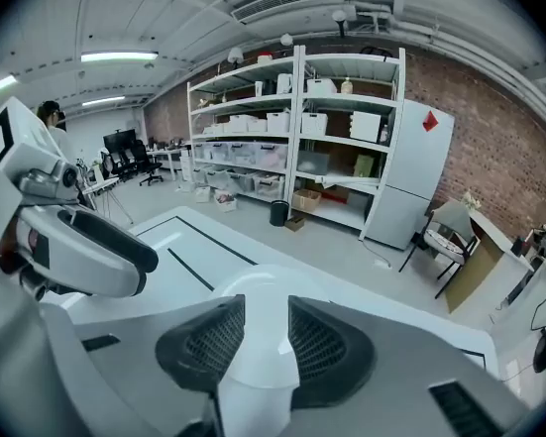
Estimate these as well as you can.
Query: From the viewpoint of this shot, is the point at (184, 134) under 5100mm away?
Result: yep
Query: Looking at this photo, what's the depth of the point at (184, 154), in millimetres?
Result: That's 2803mm.
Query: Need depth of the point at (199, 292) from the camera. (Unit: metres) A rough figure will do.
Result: Approximately 0.18m.
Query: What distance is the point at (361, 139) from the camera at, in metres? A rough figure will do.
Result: Its depth is about 1.21m.
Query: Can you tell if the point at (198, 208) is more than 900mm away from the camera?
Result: yep
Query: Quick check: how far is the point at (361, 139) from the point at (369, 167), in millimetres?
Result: I get 370mm.
